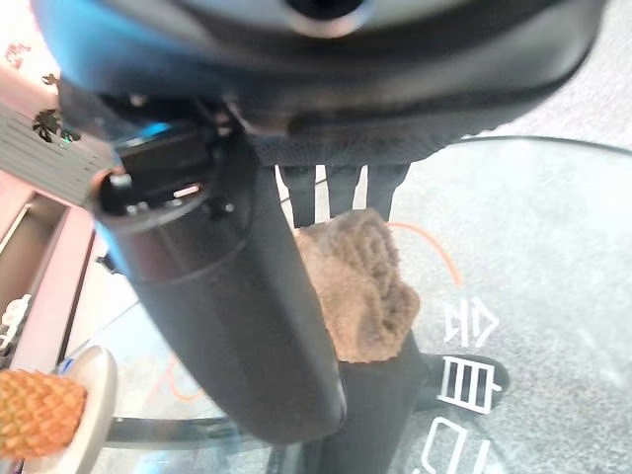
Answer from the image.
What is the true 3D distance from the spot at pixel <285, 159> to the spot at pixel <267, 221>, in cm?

1.7 centimetres

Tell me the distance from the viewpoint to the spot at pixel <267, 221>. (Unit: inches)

2.4 inches

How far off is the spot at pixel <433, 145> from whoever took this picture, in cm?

6.7 centimetres

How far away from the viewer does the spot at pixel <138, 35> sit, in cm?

3.9 centimetres

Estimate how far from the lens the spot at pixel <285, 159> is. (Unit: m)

0.069 metres

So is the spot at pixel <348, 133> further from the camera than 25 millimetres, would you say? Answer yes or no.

Yes

